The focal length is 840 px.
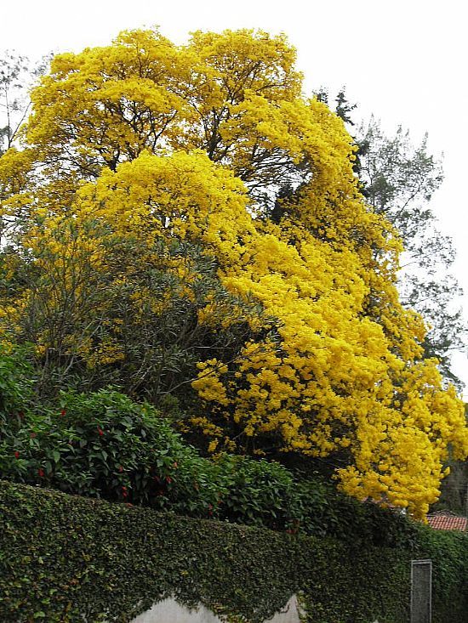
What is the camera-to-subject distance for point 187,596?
27.0 ft

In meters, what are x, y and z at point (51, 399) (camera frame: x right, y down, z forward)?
(-2.13, 1.03, 9.84)

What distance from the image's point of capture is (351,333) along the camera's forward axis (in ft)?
40.6

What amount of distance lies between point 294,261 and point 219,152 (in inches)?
161

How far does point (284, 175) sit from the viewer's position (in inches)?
673

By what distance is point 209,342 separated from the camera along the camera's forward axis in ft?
43.9

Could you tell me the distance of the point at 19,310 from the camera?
10883 millimetres

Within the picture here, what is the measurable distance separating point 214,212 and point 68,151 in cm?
533

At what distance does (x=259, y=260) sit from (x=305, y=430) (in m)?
2.75

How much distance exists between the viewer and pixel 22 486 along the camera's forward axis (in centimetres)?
610

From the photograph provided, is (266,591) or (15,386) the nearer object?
(15,386)

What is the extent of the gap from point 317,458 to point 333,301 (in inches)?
104

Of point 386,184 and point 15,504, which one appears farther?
point 386,184

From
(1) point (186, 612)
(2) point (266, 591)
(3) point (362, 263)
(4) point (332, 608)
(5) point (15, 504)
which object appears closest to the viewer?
(5) point (15, 504)

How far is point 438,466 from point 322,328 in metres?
2.57

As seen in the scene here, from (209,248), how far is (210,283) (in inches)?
42.3

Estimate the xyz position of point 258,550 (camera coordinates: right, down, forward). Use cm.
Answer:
(28, 279, 983)

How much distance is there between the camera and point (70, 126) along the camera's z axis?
53.6 feet

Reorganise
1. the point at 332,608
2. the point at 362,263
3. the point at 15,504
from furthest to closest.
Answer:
1. the point at 362,263
2. the point at 332,608
3. the point at 15,504

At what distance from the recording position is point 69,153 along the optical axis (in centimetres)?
1684

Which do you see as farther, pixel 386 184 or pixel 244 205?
pixel 386 184

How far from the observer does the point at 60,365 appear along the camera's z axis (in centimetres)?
1107

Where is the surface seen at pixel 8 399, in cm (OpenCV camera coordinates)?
(-183, 72, 683)
